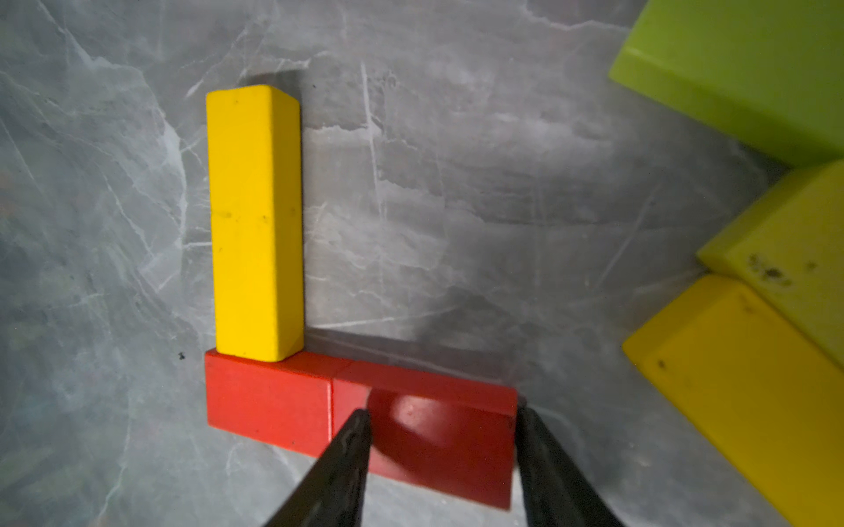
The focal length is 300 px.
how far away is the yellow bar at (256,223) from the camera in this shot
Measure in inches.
4.1 inches
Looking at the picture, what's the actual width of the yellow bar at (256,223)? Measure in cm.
3.3 centimeters
